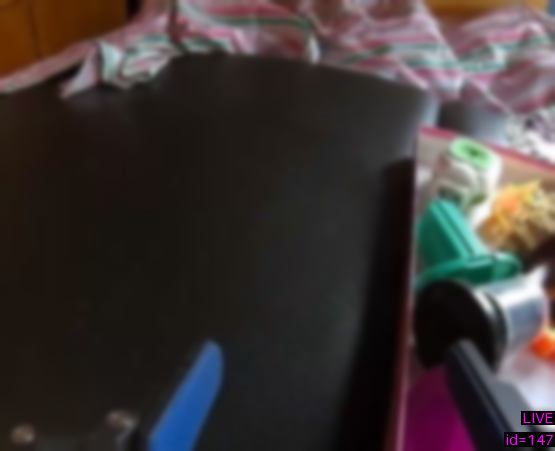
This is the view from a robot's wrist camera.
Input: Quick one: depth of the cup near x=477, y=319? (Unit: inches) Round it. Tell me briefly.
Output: Somewhere near 6 inches.
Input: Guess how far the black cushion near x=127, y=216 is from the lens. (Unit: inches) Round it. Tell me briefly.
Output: 11 inches from the camera.
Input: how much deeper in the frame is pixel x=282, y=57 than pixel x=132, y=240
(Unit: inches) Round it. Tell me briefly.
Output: I'd say 11 inches.
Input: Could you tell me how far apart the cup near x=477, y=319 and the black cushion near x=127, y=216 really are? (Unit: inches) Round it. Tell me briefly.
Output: My estimate is 10 inches.
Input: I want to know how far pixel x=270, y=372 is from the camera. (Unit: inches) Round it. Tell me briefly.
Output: 7 inches, roughly.
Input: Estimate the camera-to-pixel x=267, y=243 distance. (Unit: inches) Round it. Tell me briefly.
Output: The camera is 10 inches from pixel x=267, y=243.
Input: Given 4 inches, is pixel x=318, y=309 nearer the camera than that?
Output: No
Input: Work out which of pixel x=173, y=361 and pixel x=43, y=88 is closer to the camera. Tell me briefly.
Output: Pixel x=173, y=361 is closer.
